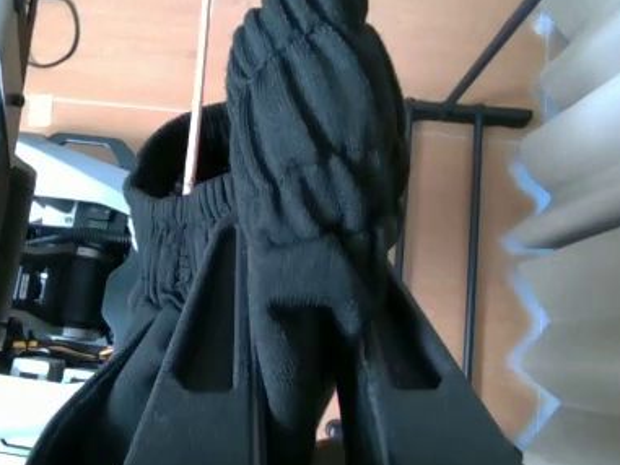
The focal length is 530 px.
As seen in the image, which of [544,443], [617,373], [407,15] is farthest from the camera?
[407,15]

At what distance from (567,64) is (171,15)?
93.2 cm

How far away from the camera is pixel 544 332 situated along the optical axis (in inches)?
47.65

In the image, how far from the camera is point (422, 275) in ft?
4.099

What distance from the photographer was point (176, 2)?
131.3 centimetres

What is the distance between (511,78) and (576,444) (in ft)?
2.803

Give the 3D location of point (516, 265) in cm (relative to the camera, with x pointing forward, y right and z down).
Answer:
(127.9, 47.4, 7.8)

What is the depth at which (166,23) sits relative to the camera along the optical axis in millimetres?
1300

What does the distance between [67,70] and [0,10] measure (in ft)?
3.220

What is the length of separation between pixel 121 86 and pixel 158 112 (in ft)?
0.384

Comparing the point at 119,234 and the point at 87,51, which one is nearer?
the point at 119,234

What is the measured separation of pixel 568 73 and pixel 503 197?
0.979 feet

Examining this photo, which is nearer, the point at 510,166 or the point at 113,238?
the point at 113,238

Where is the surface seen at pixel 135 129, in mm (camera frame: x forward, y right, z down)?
(1242, -426, -252)

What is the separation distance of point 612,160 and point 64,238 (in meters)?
1.071

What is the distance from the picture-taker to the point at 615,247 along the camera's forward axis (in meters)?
0.927

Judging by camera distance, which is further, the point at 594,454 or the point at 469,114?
the point at 469,114

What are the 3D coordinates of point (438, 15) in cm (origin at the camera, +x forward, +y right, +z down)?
(139.9, 32.1, -55.6)

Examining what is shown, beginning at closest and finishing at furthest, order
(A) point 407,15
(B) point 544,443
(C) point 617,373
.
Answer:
(C) point 617,373 → (B) point 544,443 → (A) point 407,15

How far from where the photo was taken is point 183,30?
130.1cm

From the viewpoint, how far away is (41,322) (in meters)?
0.951

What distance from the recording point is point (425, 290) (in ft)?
4.072

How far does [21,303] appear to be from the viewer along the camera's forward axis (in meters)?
0.925
